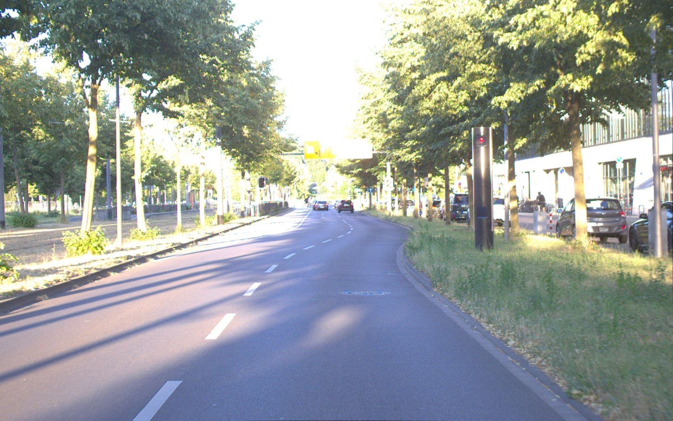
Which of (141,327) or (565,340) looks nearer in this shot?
(565,340)

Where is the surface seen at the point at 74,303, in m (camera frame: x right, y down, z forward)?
(-4.00, 1.49, 18.50)

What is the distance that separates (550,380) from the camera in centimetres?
1020

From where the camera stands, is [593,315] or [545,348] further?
[593,315]

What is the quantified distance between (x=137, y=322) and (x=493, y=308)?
4.75 m

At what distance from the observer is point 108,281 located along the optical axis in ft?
74.7

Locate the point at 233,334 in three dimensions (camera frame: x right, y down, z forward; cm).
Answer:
(-118, 149, 1412)

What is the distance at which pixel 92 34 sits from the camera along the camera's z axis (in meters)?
27.3

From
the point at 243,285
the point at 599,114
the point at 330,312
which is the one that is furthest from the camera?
the point at 599,114

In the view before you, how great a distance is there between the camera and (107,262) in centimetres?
2717

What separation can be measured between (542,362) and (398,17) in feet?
90.8

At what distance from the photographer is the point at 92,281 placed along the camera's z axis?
21.4 m

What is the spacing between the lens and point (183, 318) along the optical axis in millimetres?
16193

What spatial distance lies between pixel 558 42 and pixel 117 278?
10583 millimetres

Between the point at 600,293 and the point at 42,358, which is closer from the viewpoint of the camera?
the point at 42,358

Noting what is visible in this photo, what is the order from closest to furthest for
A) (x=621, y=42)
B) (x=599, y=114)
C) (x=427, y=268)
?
1. (x=621, y=42)
2. (x=427, y=268)
3. (x=599, y=114)

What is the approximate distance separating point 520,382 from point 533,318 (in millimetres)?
3892

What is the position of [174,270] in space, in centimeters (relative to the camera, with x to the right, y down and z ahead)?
(-364, 144, 2734)

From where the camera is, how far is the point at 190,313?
55.1ft

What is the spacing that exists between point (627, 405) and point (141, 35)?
22534 mm

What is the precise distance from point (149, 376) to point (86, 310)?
22.8 feet

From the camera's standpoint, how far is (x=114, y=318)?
53.2ft

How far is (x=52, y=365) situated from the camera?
37.5 ft
